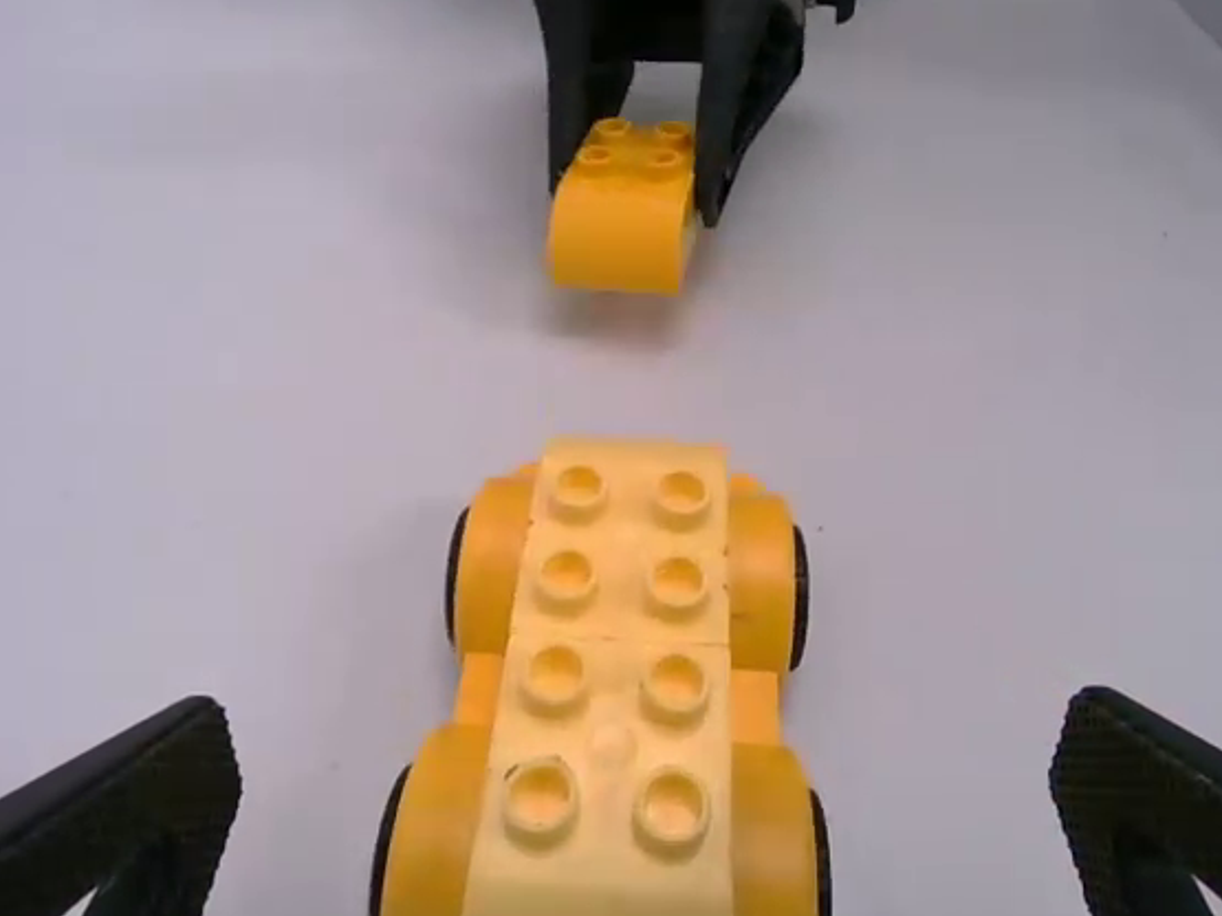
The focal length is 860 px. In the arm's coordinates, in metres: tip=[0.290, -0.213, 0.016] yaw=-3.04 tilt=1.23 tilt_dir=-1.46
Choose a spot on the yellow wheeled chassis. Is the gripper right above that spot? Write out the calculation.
Yellow wheeled chassis: at (615, 710)
Spot straight below the gripper: (652, 794)
Error right in the image ~ -0.005 m
Error up in the image ~ 0.012 m
Image right, in the arm's axes = (cos(yaw), sin(yaw)) = (cos(-3.04), sin(-3.04)) = (-0.995, -0.101)
Image up, in the arm's axes = (-sin(yaw), cos(yaw)) = (0.101, -0.995)
Move = error right * image right + error up * image up = -0.005 * (-0.995, -0.101) + 0.012 * (0.101, -0.995) = (0.006, -0.011) m
New position = tip + move = (0.290, -0.213) + (0.006, -0.011) = (0.296, -0.224) m
Distance to move = sqrt(0.006**2 + (-0.011)**2) = 0.013 m
Lined up (within 0.02 m)? 0.013 < 0.02, so yes
